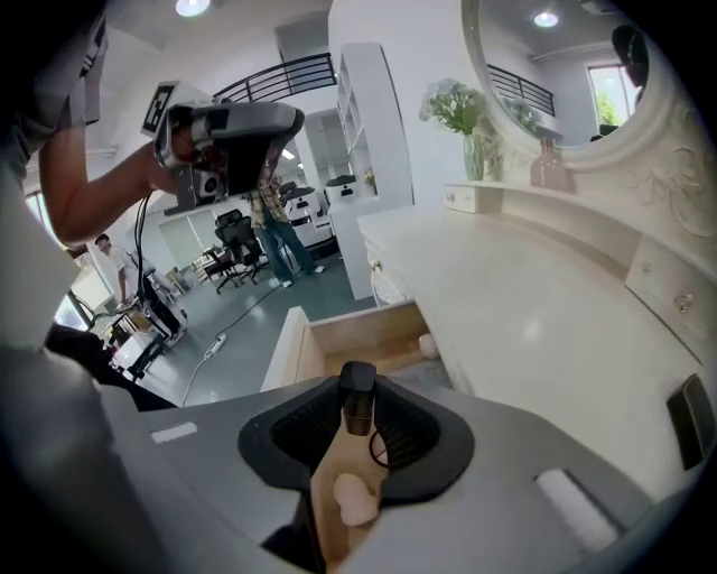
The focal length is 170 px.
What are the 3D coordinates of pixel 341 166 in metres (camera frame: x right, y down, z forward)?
(-0.400, -2.933, 3.418)

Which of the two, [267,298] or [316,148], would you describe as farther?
[316,148]

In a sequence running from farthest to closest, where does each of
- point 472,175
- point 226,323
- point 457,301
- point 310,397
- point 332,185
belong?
point 332,185 → point 226,323 → point 472,175 → point 457,301 → point 310,397

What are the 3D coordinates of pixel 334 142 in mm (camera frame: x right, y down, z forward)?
(-536, -3345, 3056)

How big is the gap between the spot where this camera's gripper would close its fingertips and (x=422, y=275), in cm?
15.3

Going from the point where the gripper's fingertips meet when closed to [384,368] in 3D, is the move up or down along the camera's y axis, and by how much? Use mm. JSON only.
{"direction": "down", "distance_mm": 71}

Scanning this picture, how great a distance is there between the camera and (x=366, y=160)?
4.530 feet

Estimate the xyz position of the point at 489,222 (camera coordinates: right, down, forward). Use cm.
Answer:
(31.0, -16.3, 32.4)

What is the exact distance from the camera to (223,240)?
196.6 centimetres

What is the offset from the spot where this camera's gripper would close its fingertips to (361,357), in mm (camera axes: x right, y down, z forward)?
(12, 62, 175)

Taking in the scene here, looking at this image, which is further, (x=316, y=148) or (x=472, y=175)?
(x=316, y=148)

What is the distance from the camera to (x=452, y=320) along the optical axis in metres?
0.138

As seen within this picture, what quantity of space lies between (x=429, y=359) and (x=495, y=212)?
463 millimetres

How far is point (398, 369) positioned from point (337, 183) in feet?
8.244

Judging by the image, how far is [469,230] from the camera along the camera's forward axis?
301mm

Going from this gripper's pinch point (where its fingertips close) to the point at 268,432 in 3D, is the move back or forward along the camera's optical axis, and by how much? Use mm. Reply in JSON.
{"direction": "back", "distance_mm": 64}

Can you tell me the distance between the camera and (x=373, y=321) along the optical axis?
10.49 inches

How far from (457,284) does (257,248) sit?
9.258 feet

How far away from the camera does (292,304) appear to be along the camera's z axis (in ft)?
5.455

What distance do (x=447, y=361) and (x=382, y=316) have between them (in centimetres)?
15.0

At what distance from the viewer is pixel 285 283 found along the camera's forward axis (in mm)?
2002

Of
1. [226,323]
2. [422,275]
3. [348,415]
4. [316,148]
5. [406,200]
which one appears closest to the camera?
[348,415]

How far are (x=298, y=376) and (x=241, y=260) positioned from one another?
2697 mm

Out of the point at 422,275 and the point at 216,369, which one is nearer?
the point at 422,275

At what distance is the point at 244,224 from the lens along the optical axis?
2.007 metres

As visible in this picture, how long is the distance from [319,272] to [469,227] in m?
1.950

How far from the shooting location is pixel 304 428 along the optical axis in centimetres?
6.1
